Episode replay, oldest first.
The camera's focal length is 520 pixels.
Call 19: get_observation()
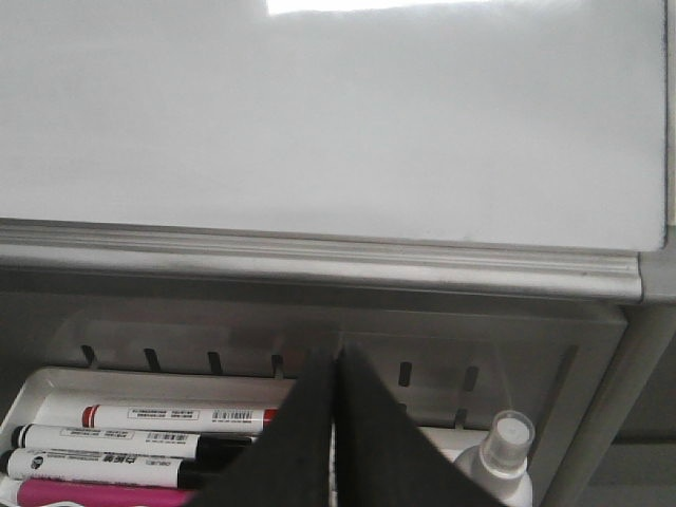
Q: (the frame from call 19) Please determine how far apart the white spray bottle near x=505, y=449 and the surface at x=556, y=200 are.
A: It comes to 10.9cm.
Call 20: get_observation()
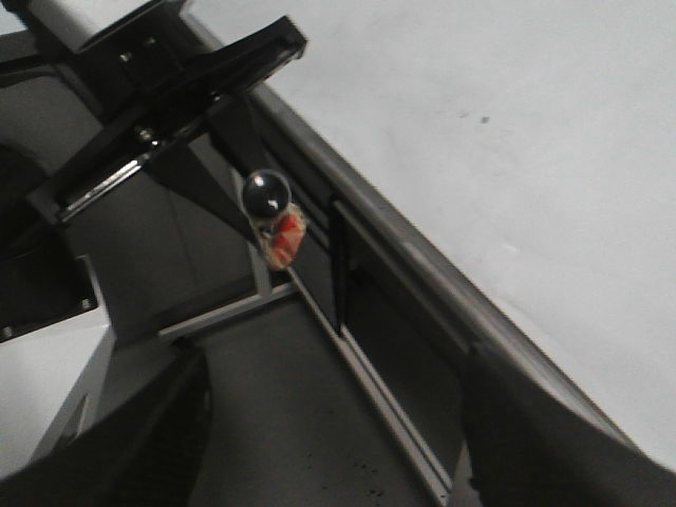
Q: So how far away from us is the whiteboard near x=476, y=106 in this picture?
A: I'd estimate 40.6cm.
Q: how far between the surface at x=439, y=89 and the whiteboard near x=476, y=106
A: approx 4.4cm
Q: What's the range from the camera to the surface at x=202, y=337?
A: I'd estimate 139.0cm.
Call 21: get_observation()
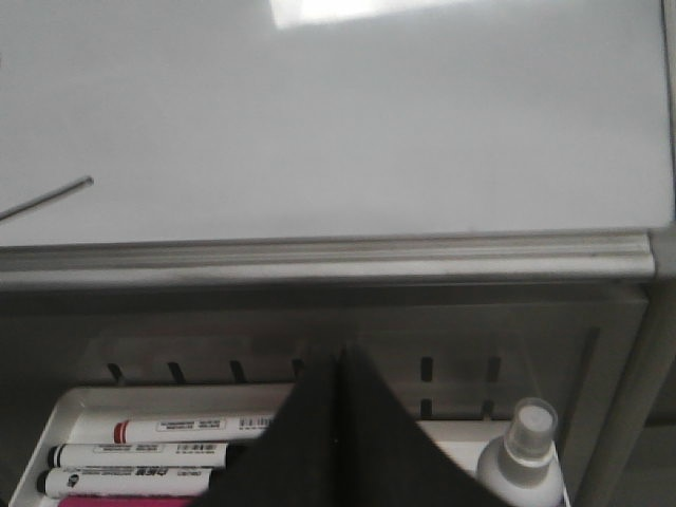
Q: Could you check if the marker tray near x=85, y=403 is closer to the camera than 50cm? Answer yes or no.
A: Yes.
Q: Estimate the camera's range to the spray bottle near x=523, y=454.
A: Roughly 22.9cm.
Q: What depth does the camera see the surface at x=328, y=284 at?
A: The surface at x=328, y=284 sits about 20.8cm away.
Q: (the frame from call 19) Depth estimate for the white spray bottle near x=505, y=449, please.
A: 22.5cm, roughly.
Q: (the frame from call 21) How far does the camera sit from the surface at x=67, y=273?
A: Somewhere near 21.8cm.
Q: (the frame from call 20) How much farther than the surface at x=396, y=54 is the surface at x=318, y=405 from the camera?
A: Around 72.7cm deeper.
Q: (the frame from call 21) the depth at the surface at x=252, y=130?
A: Maybe 22.0cm.
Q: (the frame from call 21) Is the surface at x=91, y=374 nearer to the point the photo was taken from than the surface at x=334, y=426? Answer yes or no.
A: No.
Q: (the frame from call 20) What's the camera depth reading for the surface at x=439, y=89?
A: About 43.7cm from the camera.
